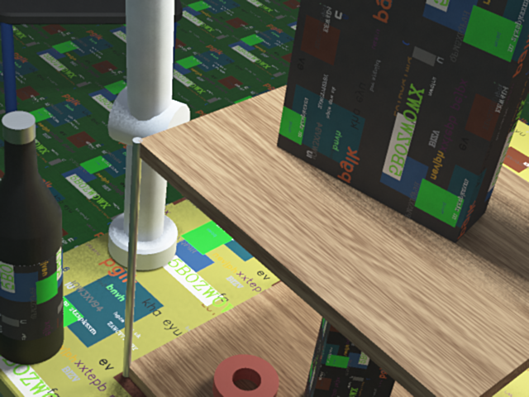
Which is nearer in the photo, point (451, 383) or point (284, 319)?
point (451, 383)

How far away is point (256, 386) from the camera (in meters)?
1.007

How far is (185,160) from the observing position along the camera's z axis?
2.641ft

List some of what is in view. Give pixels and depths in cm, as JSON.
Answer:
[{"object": "bottle", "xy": [28, 251], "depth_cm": 90.8}]

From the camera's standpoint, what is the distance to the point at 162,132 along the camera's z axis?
834 millimetres

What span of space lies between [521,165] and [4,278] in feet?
2.795

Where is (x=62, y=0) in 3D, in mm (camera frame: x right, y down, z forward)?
(-472, -463, 2138)

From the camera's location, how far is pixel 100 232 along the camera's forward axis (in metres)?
2.214

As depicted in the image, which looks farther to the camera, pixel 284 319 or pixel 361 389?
pixel 284 319

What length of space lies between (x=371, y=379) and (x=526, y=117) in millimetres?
2160

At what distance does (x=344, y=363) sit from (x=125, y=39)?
2.238 metres

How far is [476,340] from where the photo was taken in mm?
678

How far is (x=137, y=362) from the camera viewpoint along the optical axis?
1012mm

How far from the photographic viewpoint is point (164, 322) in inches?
42.74

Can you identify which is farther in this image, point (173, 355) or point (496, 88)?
point (173, 355)

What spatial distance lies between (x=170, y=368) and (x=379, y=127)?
1.335ft

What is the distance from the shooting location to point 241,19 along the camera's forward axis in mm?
3150

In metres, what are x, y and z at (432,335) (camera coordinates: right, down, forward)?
(0.124, 0.101, 0.676)
